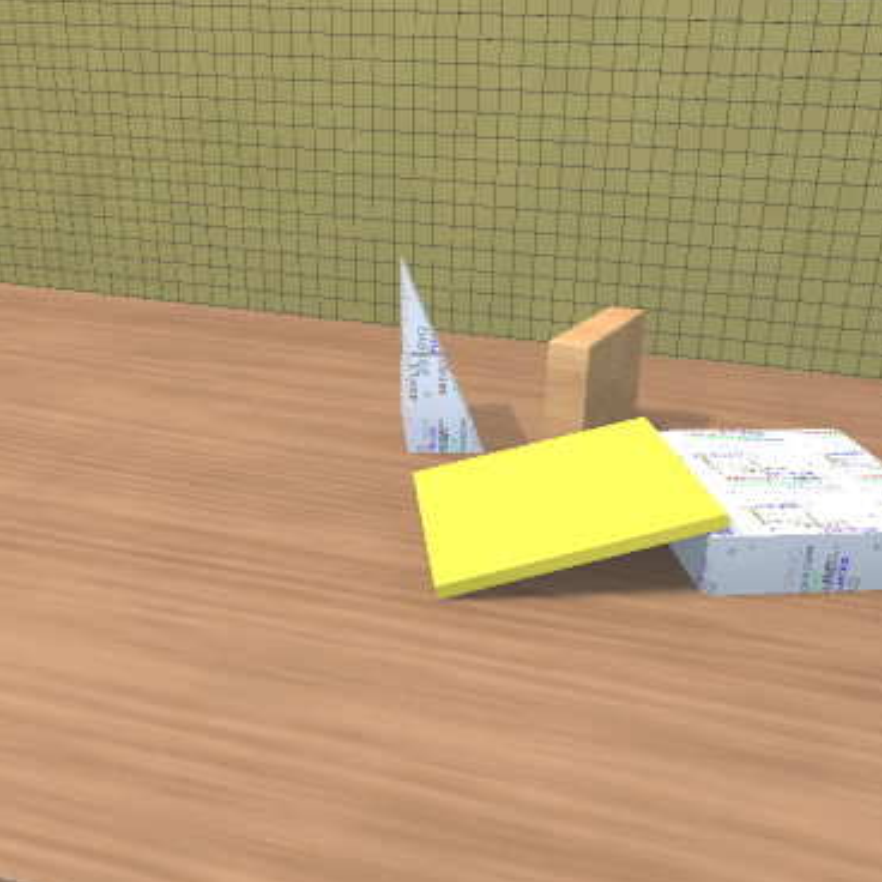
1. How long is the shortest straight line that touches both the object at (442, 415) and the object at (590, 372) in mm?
31
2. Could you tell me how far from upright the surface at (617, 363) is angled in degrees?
0
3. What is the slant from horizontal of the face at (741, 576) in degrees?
90
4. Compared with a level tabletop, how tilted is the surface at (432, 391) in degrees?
90
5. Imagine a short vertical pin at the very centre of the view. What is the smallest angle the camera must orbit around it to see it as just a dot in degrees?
70
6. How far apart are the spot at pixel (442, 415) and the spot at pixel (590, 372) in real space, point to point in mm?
78
